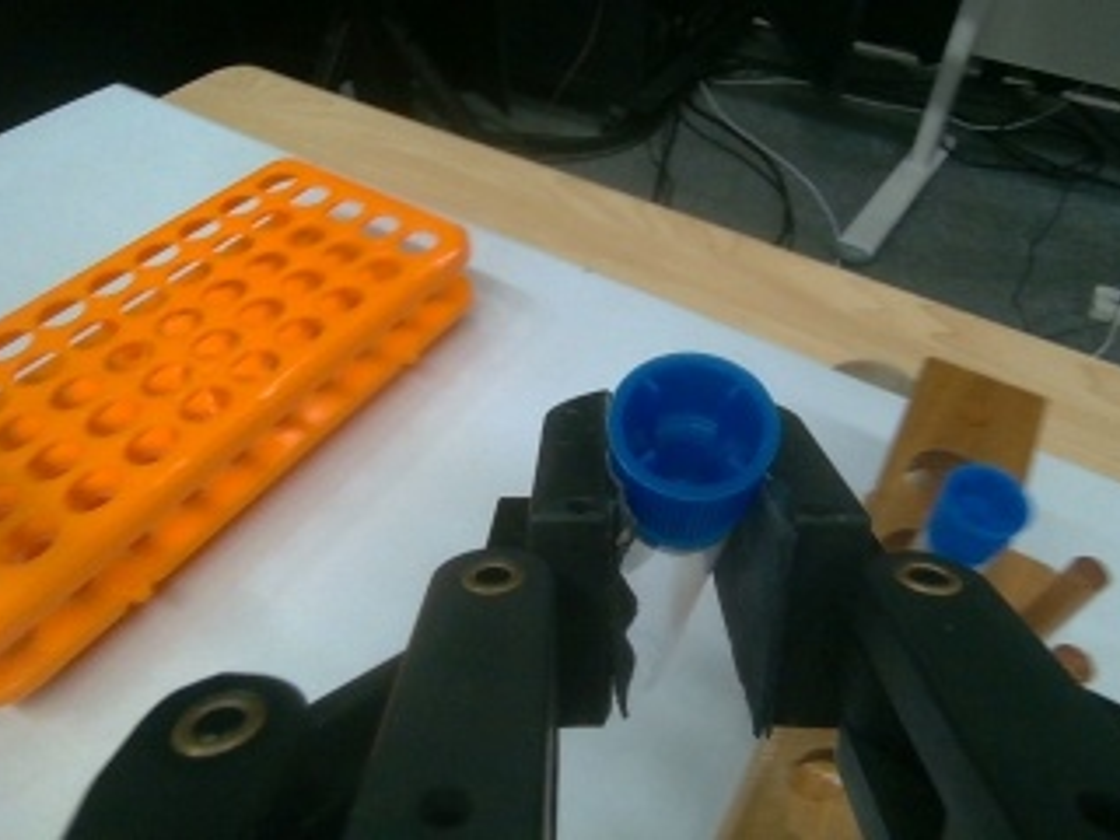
(1) I want the one farther from the camera, the orange rack at 89,432 or the blue cap at 691,418.
Solution: The orange rack.
(2) Distance between the orange rack at 89,432 and the blue cap at 691,418 please
I need it in mm.
Solution: 252 mm.
(3) For a 30 mm opening, is the blue cap at 691,418 narrow enough? True or false?
Solution: True.
